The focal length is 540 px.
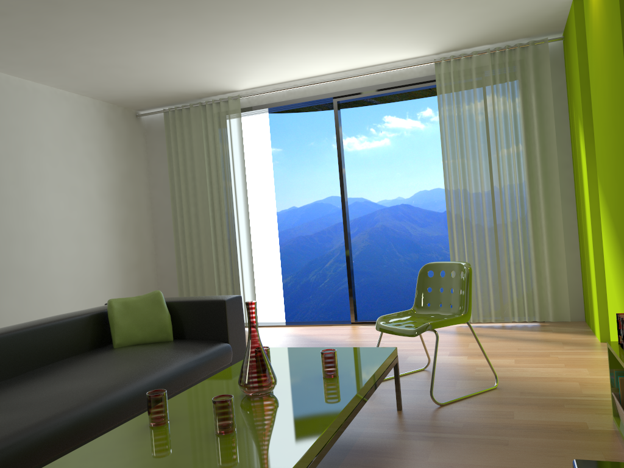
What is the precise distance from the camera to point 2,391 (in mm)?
2616

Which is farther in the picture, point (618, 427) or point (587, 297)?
point (587, 297)

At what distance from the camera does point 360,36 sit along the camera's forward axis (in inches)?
179

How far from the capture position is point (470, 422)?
272 cm

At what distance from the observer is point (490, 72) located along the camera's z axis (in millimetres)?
5050

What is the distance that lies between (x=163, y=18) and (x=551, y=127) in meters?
3.44

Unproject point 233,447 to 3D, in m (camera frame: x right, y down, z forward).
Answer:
(-0.25, 0.69, 1.75)

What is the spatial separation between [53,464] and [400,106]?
10877 millimetres

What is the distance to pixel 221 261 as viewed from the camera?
611 centimetres

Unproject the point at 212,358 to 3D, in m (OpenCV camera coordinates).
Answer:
(-0.61, 0.77, 3.35)

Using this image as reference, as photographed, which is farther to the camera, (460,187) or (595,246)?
(460,187)

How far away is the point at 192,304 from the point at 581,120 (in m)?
3.25

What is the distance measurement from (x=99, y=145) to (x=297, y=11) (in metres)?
2.95

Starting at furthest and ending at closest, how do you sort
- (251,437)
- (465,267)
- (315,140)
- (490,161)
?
(315,140) > (490,161) > (465,267) > (251,437)

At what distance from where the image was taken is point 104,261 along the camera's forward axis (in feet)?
18.9

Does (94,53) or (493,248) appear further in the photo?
(493,248)

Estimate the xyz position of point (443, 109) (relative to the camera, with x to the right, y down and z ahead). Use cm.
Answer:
(128, -121, 526)

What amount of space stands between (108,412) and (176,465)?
960 mm

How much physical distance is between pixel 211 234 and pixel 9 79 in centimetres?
247

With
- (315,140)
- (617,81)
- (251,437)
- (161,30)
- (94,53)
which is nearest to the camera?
(251,437)

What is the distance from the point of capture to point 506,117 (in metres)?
5.05

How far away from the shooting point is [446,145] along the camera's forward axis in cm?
524

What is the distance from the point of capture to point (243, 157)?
597 centimetres
